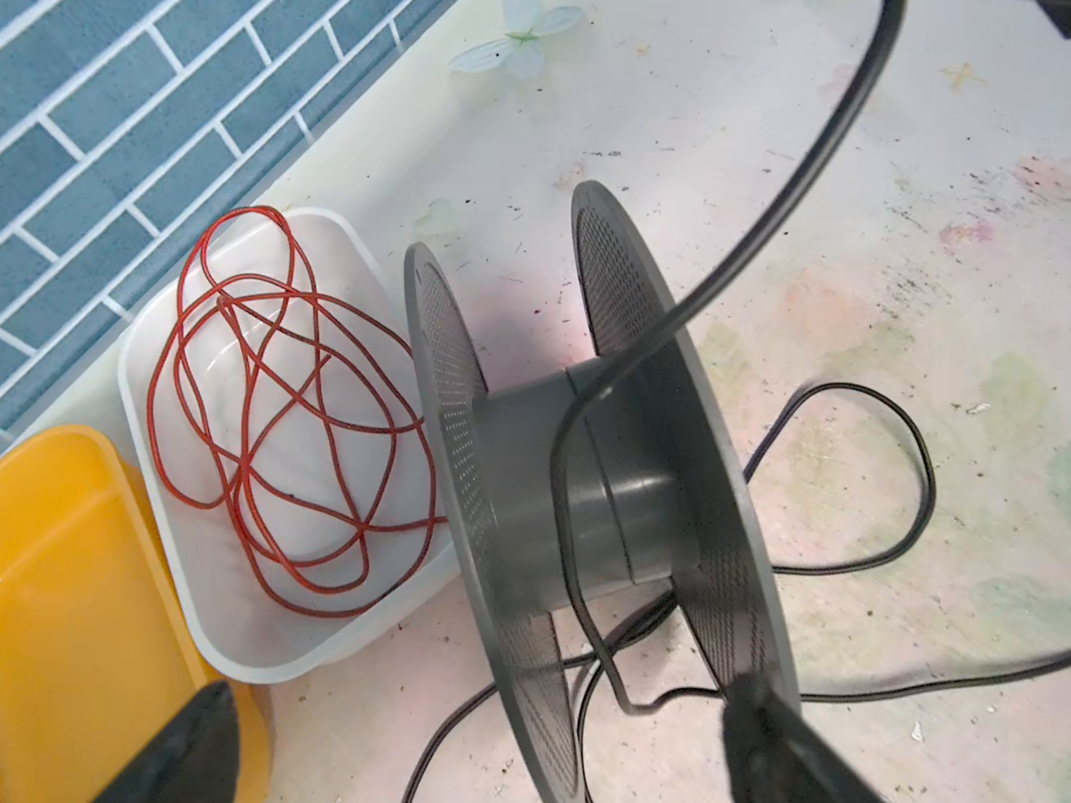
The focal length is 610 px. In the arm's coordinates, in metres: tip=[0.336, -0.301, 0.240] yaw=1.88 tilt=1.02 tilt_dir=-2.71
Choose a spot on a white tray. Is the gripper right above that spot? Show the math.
White tray: at (260, 644)
Where the gripper would land: (521, 720)
Offset right in the picture ≈ -0.148 m
Offset up in the picture ≈ 0.038 m
Picture right, in the arm's axes = (cos(yaw), sin(yaw)) = (cos(1.88), sin(1.88)) = (-0.304, 0.953)
Picture up, in the arm's axes = (-sin(yaw), cos(yaw)) = (-0.953, -0.304)
Move = offset right · picture right + offset up · picture up = -0.148 · (-0.304, 0.953) + 0.038 · (-0.953, -0.304) = (0.009, -0.153) m
Goal = tip + move = (0.336, -0.301) + (0.009, -0.153) = (0.345, -0.454) m
Length of the move = √(0.009² + (-0.153)²) = 0.153 m
Lined up (within 0.02 m)? 0.153 ≥ 0.02, so no
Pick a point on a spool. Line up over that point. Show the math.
Spool: at (664, 519)
Where the gripper would land: (521, 720)
Offset right in the picture ≈ 0.044 m
Offset up in the picture ≈ 0.052 m
Picture right, in the arm's axes = (cos(yaw), sin(yaw)) = (cos(1.88), sin(1.88)) = (-0.304, 0.953)
Picture up, in the arm's axes = (-sin(yaw), cos(yaw)) = (-0.953, -0.304)
Move = offset right · picture right + offset up · picture up = 0.044 · (-0.304, 0.953) + 0.052 · (-0.953, -0.304) = (-0.063, 0.026) m
Goal = tip + move = (0.336, -0.301) + (-0.063, 0.026) = (0.273, -0.275) m
Length of the move = √((-0.063)² + 0.026²) = 0.068 m
Lined up before moving (within 0.02 m)? 0.068 ≥ 0.02, so no
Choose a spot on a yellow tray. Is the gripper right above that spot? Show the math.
Yellow tray: at (24, 662)
Where the gripper would land: (521, 720)
Offset right in the picture ≈ -0.320 m
Offset up in the picture ≈ 0.039 m
Picture right, in the arm's axes = (cos(yaw), sin(yaw)) = (cos(1.88), sin(1.88)) = (-0.304, 0.953)
Picture up, in the arm's axes = (-sin(yaw), cos(yaw)) = (-0.953, -0.304)
Move = offset right · picture right + offset up · picture up = -0.320 · (-0.304, 0.953) + 0.039 · (-0.953, -0.304) = (0.060, -0.317) m
Goal = tip + move = (0.336, -0.301) + (0.060, -0.317) = (0.396, -0.618) m
Length of the move = √(0.060² + (-0.317)²) = 0.323 m
Lined up (within 0.02 m)? 0.323 ≥ 0.02, so no
